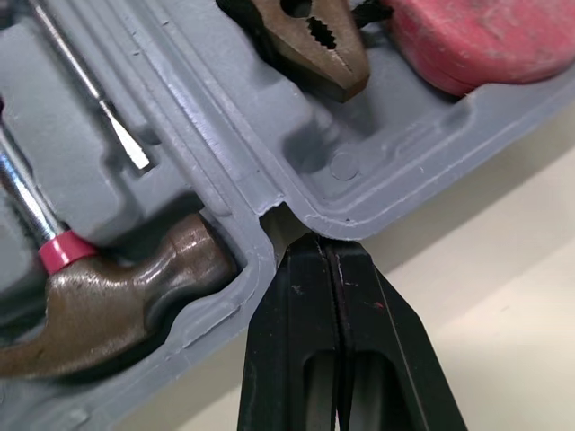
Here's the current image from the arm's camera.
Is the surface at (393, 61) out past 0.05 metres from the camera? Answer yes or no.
yes
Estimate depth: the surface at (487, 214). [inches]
around 4.4 inches
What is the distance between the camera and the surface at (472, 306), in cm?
around 11.0 centimetres
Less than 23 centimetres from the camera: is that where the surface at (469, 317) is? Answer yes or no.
yes
